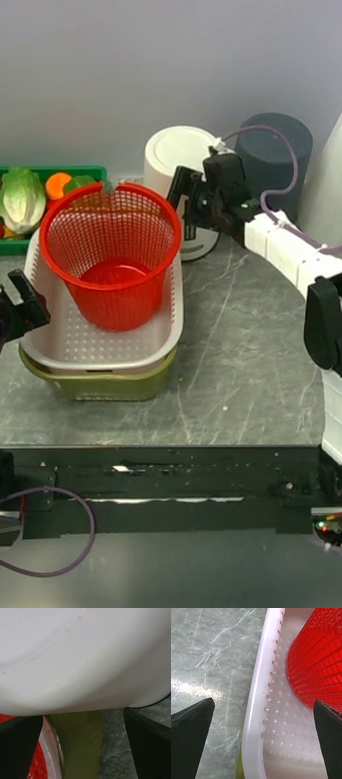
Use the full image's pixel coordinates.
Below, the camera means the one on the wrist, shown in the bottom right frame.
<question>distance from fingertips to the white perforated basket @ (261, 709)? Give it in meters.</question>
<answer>0.010 m</answer>
